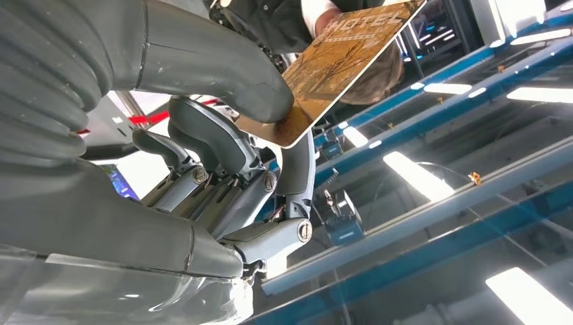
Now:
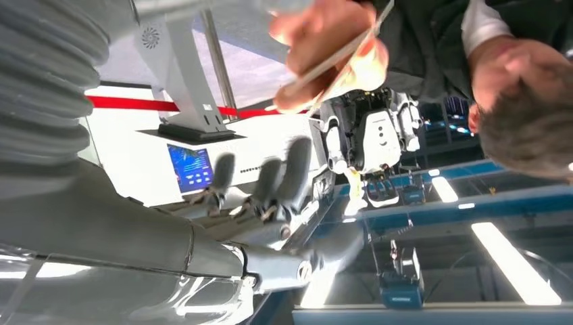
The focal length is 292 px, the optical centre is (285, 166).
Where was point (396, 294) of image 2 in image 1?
[342, 232]
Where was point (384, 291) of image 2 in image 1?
[332, 234]
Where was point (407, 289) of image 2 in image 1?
[348, 225]
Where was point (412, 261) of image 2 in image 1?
[345, 201]
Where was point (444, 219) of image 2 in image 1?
[362, 161]
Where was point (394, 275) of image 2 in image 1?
[335, 218]
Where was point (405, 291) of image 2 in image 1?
[347, 227]
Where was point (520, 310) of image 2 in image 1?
[431, 207]
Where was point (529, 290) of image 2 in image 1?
[433, 192]
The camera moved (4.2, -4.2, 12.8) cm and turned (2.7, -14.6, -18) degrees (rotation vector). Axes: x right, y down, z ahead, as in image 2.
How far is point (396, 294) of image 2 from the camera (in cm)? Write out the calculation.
Match in image 1: (342, 232)
Lens distortion: small
Corrected for the turn = (342, 232) rotated by (-2.7, 14.6, 18) degrees = (396, 280)
Shift in y = 280 - 294 = -14 px
Pixels from centre = 280 - 166 = 114 px
Depth = (focal length × move down - pixels from centre × move ahead) / shift = (292 × (-4.2) - 114 × 12.8) / (-14) = (-1226.4 - 1459.2) / (-14) = -2685.6 / (-14) = 191.8 cm
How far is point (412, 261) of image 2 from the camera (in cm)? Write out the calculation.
Match in image 1: (345, 201)
Lens distortion: small
Corrected for the turn = (345, 201) rotated by (-2.7, 14.6, 18) degrees = (410, 249)
Shift in y = 249 - 261 = -12 px
Pixels from centre = 249 - 166 = 83 px
Depth = (focal length × move down - pixels from centre × move ahead) / shift = (292 × (-4.2) - 83 × 12.8) / (-12) = (-1226.4 - 1062.4) / (-12) = -2288.8 / (-12) = 190.7 cm
